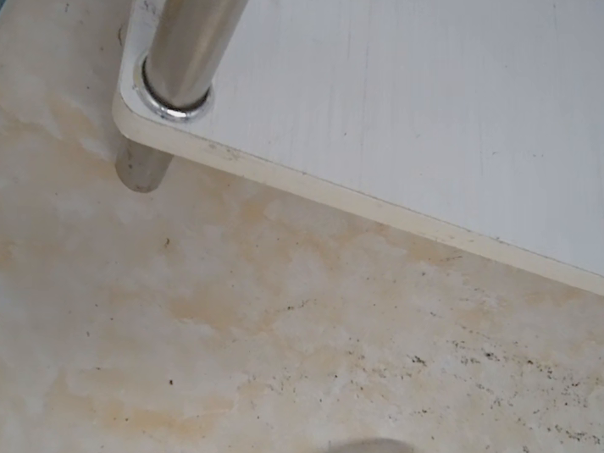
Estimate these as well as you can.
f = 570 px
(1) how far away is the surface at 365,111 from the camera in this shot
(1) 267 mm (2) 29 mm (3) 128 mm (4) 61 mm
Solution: (1)
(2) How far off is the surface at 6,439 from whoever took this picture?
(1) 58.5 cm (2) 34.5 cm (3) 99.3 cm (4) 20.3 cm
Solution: (4)
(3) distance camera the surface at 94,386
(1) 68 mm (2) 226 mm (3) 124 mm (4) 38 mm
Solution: (2)
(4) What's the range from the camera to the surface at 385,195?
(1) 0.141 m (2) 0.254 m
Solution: (2)
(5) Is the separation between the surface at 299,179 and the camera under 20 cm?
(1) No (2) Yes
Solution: (1)
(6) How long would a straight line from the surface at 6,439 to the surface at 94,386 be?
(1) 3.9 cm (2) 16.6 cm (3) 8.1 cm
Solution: (1)
